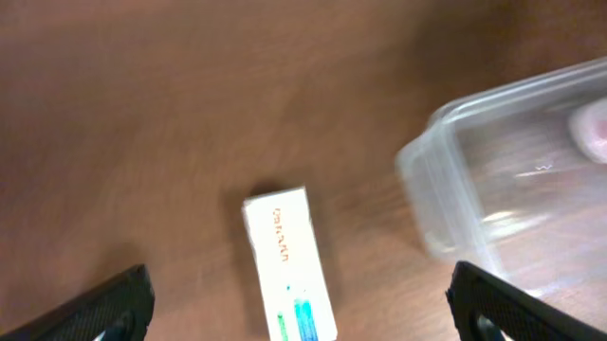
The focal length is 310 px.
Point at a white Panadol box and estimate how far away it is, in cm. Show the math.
Location: (300, 317)
Edges: (258, 276), (320, 263)
Apparent span = √((320 - 258)² + (276 - 263)²) = 63 px
Actual span ≈ 4.9 cm
Distance = focal length · actual span / apparent span = 310 · 4.9 / 63 = 24.1 cm
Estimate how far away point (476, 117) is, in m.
0.311
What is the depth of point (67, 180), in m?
0.266
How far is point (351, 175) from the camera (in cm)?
28.9
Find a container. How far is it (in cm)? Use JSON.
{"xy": [506, 185], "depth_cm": 30.2}
